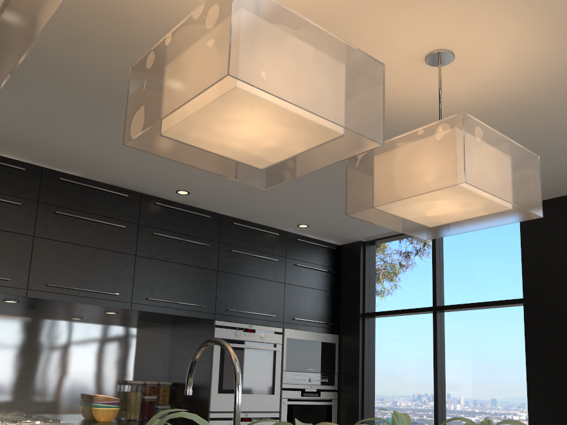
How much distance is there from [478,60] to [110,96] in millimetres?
1733

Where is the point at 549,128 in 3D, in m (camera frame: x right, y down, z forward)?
(1.40, -0.44, 3.05)

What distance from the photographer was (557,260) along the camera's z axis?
393 centimetres

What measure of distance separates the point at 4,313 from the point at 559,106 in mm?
3822

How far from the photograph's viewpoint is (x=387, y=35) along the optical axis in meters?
2.34

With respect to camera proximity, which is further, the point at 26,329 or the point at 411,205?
the point at 26,329

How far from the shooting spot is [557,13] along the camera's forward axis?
85.5 inches

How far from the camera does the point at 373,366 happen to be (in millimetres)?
5051

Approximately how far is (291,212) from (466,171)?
2761 millimetres

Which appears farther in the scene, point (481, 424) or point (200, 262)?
point (200, 262)

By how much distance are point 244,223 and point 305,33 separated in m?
3.39

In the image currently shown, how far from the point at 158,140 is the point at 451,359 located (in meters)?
3.49

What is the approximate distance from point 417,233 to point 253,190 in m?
1.80

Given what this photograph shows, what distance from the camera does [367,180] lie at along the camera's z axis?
2243mm

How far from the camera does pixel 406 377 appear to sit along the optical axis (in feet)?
15.6

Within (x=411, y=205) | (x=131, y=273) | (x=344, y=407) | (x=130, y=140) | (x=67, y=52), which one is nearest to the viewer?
(x=130, y=140)

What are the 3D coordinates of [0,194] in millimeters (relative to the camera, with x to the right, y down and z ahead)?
(-1785, -109, 3613)

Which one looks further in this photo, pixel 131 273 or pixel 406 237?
pixel 406 237

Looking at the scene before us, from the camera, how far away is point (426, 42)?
2.37m

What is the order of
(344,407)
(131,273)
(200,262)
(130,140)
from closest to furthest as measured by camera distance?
1. (130,140)
2. (131,273)
3. (200,262)
4. (344,407)

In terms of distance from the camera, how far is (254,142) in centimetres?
173

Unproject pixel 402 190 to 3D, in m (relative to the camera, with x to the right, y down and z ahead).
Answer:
(0.43, -0.08, 2.10)

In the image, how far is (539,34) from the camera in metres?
2.29
